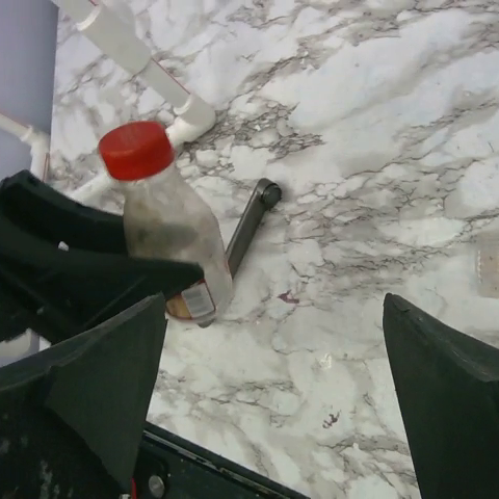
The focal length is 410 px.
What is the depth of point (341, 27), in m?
0.42
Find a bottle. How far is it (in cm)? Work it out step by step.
Location: (172, 224)
Edges: (111, 131), (219, 314)
Apparent span = √((219 - 111)² + (314 - 131)²) = 212 px
Actual span ≈ 14.4 cm
Distance = focal length × actual span / apparent span = 410 × 14.4 / 212 = 27.8 cm
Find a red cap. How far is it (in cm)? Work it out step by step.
Location: (136, 151)
Edges: (106, 164), (166, 137)
Apparent span = √((166 - 106)² + (164 - 137)²) = 66 px
Actual span ≈ 3.6 cm
Distance = focal length × actual span / apparent span = 410 × 3.6 / 66 = 22.4 cm
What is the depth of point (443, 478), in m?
0.09
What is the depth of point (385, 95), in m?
0.39
